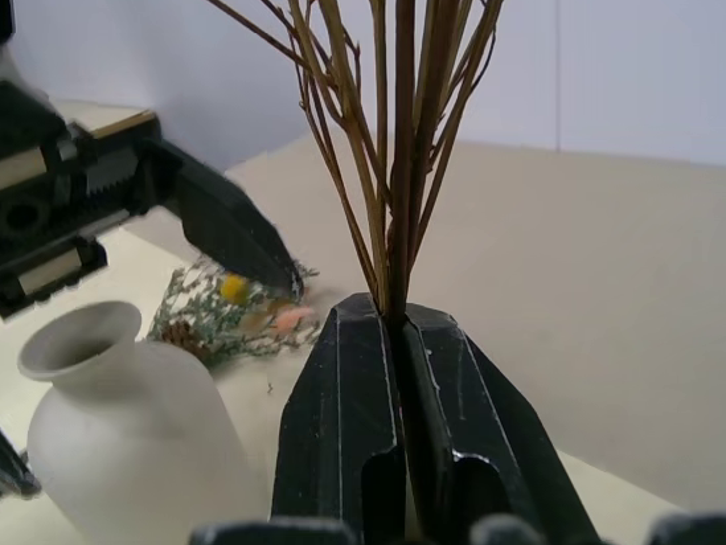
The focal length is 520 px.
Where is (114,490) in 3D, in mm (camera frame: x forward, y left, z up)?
(199, 97, -85)

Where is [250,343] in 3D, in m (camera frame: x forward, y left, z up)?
(0.397, 0.086, -0.054)

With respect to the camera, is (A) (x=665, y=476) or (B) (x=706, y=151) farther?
(B) (x=706, y=151)

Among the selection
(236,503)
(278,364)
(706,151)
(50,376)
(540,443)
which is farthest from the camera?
(706,151)

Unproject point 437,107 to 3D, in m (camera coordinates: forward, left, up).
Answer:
(0.075, -0.011, 0.024)

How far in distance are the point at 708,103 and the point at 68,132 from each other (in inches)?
21.35

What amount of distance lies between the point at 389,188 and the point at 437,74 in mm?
18

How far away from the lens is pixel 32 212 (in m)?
0.141

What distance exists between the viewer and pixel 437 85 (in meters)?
0.074

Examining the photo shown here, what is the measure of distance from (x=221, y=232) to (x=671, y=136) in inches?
20.37

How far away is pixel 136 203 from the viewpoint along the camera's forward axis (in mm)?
162

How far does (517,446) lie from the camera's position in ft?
0.202

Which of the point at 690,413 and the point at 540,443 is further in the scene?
the point at 690,413

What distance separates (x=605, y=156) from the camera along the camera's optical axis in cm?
61.2

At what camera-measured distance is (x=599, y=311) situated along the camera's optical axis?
0.374 m

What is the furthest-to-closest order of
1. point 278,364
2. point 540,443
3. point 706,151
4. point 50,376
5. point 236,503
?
point 706,151, point 278,364, point 236,503, point 50,376, point 540,443

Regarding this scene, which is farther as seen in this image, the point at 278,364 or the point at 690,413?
the point at 278,364

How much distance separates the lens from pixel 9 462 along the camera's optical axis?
10.0cm

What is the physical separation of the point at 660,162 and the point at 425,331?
0.603 metres

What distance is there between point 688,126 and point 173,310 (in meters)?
0.514

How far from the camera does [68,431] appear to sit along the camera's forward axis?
0.195 m

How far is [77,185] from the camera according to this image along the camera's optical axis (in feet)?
0.475

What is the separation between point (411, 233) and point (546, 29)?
0.567 meters
